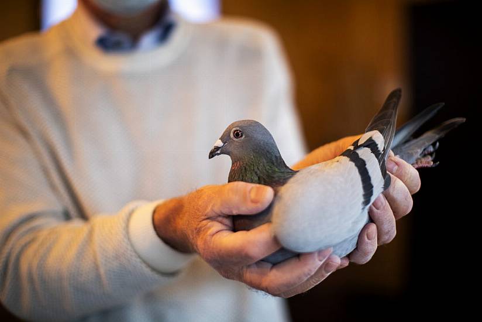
The z-distance from the camera to the pigeon is 612 millimeters.
The extra depth of pixel (145, 237) over pixel (254, 134) is 126 millimeters.
The camera sees pixel (113, 257) at a depth of 821 millimeters.
From where the picture was taken, pixel (90, 248) is about 846 millimeters away.
The distance separating the pigeon at (326, 183) and pixel (90, 248) is roughly 378 millimeters.
Measured point to point, pixel (113, 257) and pixel (254, 134) are 279 millimeters apart.
